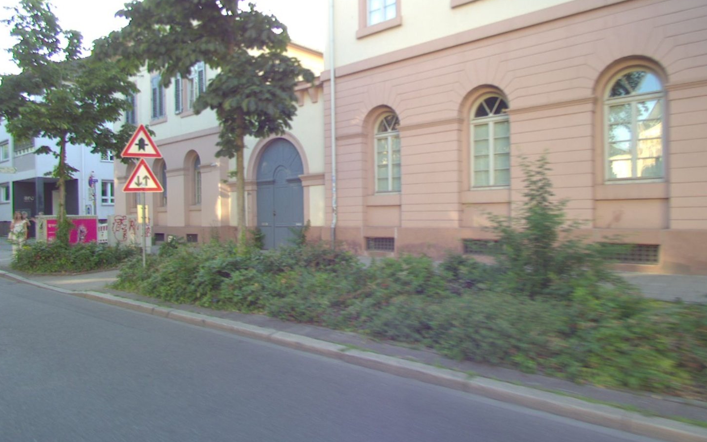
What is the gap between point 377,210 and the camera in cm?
1404

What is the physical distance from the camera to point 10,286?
39.2ft

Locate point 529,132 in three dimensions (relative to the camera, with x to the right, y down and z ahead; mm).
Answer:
(3908, -1909, 10963)

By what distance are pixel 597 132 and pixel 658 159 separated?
4.07 ft

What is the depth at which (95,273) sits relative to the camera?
44.9 feet

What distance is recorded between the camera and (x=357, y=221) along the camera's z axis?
1422 centimetres

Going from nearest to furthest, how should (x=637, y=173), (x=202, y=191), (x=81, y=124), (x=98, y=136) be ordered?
(x=637, y=173) < (x=81, y=124) < (x=98, y=136) < (x=202, y=191)

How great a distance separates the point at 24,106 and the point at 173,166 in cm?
722

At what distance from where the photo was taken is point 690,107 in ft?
29.7

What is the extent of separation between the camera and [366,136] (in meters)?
14.1

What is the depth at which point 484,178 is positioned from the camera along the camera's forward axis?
1221 cm

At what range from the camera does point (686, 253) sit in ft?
29.8

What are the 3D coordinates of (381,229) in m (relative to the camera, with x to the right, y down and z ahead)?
(0.77, 0.23, 13.51)

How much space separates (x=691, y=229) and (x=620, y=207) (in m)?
1.29

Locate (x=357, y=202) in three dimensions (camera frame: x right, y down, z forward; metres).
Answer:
(0.11, -0.53, 14.21)

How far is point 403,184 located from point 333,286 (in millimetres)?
5866

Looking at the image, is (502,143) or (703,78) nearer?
(703,78)

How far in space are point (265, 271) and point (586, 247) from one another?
6079 millimetres

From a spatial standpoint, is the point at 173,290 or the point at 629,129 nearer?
the point at 173,290

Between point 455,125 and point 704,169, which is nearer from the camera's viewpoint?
point 704,169

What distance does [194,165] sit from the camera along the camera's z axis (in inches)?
807

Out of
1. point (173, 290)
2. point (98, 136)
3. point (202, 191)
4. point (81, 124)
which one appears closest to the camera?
point (173, 290)

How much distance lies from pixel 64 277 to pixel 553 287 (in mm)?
12312
